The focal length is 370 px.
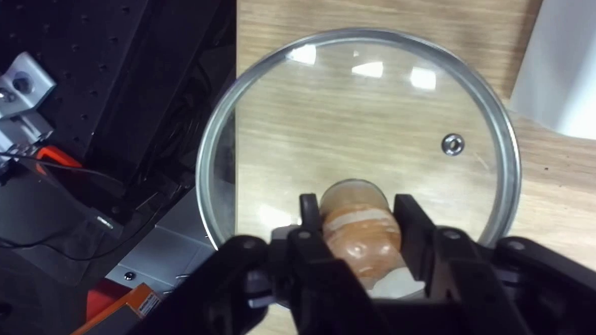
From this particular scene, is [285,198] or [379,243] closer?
[379,243]

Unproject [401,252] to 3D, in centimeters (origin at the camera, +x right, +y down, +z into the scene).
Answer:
(4.5, 3.7, 16.0)

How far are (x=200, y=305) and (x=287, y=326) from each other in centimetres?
29.4

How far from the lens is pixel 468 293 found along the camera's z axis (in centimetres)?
9.2

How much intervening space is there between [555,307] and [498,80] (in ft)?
0.552

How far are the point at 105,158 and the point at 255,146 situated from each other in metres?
0.155

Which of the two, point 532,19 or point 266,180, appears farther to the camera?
point 266,180

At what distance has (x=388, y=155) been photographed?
270 mm

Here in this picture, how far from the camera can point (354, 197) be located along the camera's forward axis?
0.523 feet

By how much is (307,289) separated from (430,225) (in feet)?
0.204

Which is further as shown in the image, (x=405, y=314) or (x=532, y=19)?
(x=532, y=19)

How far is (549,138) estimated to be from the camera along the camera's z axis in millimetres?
249

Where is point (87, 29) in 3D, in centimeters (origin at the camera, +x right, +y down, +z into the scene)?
(-16.4, -10.7, 28.8)

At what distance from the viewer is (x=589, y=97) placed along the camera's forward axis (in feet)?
0.594

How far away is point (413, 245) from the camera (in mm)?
148

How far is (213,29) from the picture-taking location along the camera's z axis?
276 millimetres

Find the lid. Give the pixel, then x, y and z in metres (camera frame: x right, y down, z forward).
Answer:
(353, 112), at (0.039, -0.039, 0.262)

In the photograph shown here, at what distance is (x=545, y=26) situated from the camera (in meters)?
0.208
